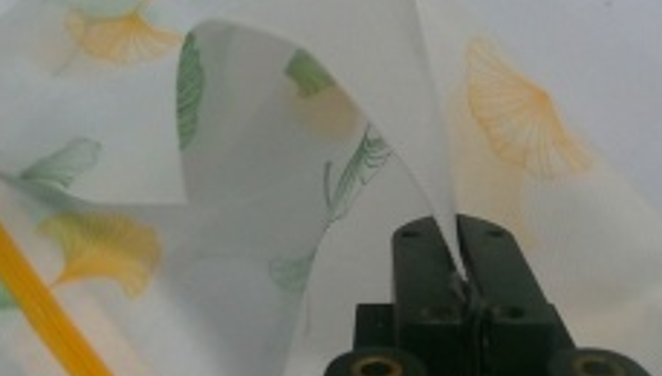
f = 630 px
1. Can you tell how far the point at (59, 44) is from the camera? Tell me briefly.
I'd estimate 12.2 inches.
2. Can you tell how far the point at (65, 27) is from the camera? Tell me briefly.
I'd estimate 12.5 inches.
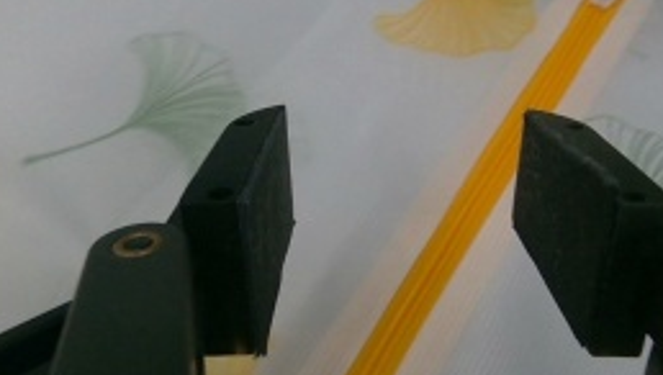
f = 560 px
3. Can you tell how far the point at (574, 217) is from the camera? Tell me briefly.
I'd estimate 3.4 inches.
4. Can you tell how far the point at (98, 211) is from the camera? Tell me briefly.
I'd estimate 6.1 inches.
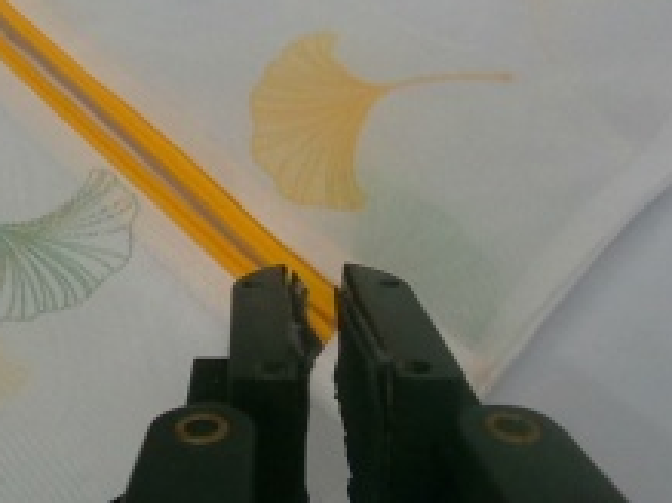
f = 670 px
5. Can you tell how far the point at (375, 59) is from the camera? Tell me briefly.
I'd estimate 7.1 inches.
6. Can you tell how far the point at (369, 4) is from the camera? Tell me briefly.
I'd estimate 7.6 inches.
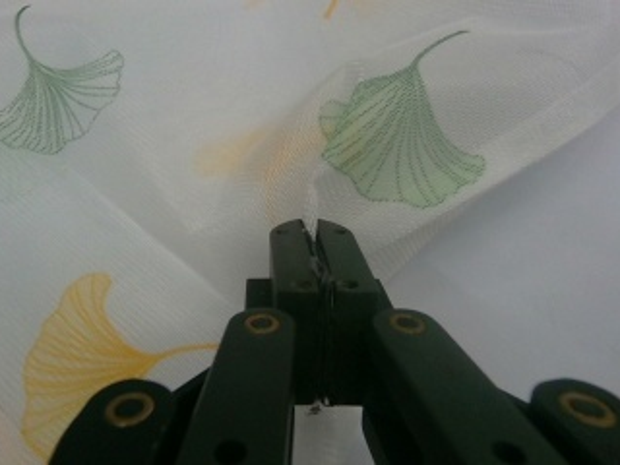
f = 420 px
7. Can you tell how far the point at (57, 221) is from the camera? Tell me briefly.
I'd estimate 5.6 inches.
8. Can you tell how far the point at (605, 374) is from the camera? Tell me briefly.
I'd estimate 5.5 inches.
